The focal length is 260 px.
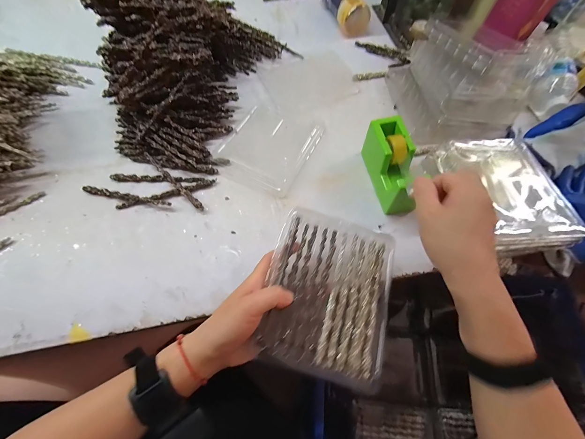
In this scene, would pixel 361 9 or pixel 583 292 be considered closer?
pixel 361 9

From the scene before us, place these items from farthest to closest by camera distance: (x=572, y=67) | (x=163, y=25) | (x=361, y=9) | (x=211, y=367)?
(x=361, y=9) → (x=572, y=67) → (x=163, y=25) → (x=211, y=367)

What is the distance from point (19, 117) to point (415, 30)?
0.814 metres

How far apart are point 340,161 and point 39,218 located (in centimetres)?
49.1

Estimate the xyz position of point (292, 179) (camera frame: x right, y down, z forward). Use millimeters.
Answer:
(0, -68, 446)

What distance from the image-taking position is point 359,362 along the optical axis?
28.6 centimetres

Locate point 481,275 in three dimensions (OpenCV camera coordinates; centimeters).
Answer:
(16.7, 4.9, 23.4)

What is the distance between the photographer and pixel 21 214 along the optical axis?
1.361 feet

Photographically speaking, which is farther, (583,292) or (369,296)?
(583,292)

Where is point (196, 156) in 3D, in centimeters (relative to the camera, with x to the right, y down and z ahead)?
(-16.3, -10.7, 44.8)

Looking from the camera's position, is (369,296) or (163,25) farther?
(163,25)

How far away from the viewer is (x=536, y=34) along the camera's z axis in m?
0.605

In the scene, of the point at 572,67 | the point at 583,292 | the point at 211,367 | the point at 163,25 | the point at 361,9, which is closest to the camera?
the point at 211,367

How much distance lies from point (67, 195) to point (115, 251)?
14.0 cm

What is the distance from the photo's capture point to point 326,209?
430 millimetres

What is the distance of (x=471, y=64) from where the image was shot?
48.7 cm

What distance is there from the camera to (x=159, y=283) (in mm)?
365

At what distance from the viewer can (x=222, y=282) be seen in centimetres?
36.5

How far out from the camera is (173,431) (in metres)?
0.256

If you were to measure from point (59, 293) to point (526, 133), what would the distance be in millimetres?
770

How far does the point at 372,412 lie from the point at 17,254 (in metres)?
0.740

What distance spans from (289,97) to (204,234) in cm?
32.5

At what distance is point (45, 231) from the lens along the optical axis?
1.313ft
